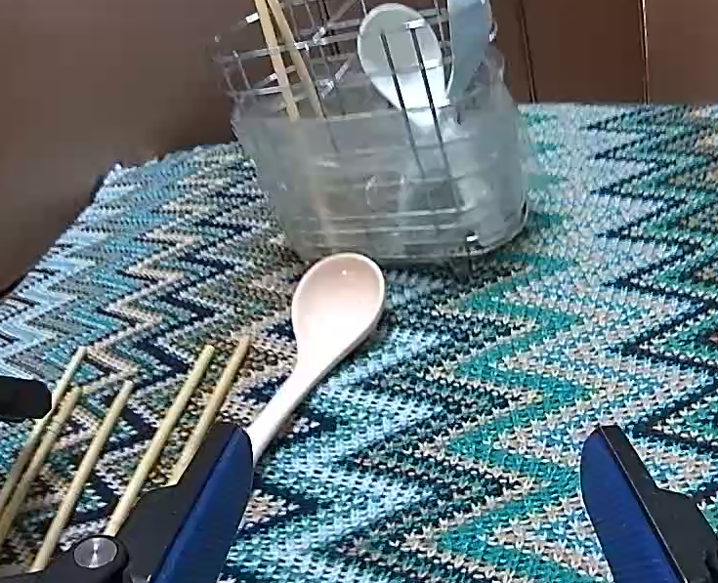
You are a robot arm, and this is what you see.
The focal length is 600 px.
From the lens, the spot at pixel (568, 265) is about 0.287 m away.
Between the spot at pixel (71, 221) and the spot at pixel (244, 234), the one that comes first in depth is the spot at pixel (244, 234).
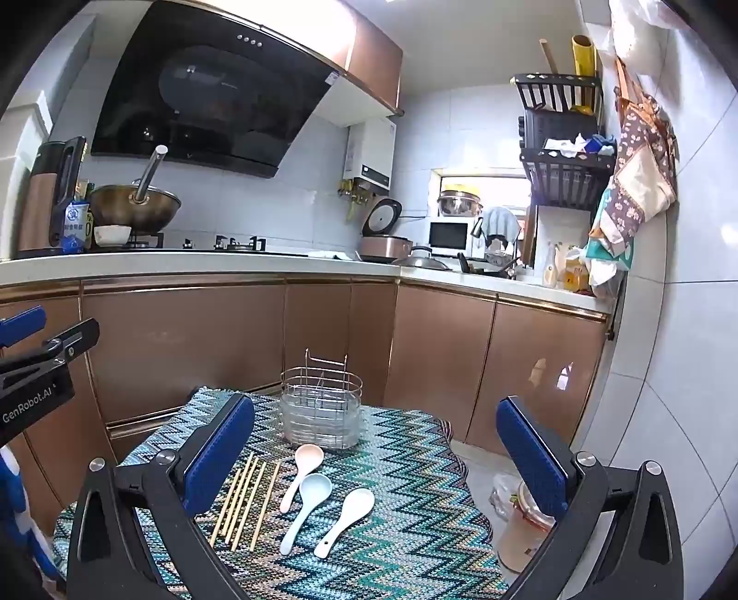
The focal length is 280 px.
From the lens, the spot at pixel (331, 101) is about 1.165 m away.
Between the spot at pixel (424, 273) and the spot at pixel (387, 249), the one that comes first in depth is the spot at pixel (424, 273).
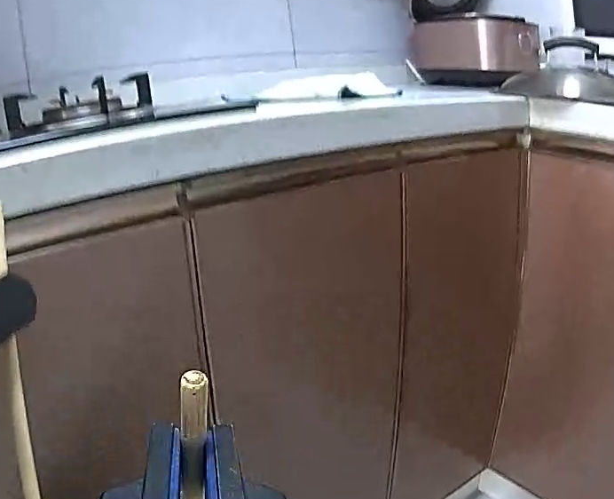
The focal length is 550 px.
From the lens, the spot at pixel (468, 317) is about 0.841 m away.
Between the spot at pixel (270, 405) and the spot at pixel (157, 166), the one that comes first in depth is the spot at pixel (157, 166).
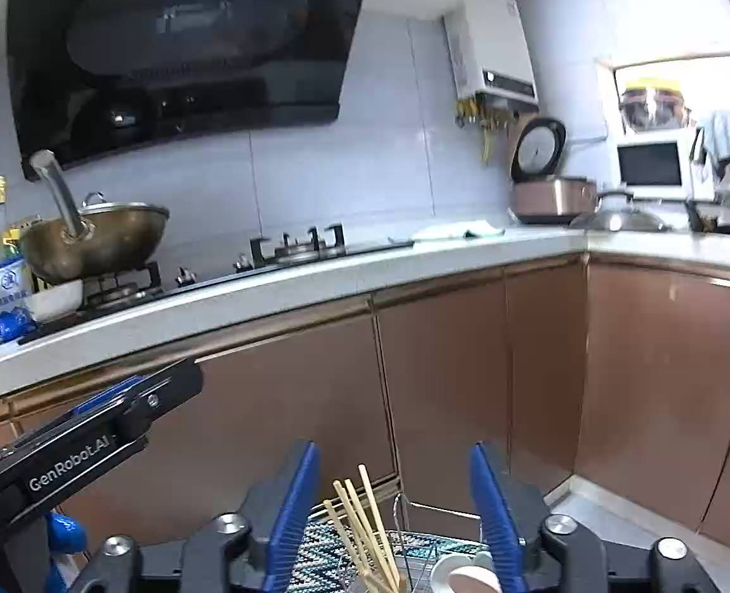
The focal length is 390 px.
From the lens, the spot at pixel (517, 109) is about 1.314 m away.
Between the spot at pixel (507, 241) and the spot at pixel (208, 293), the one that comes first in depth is the spot at pixel (208, 293).
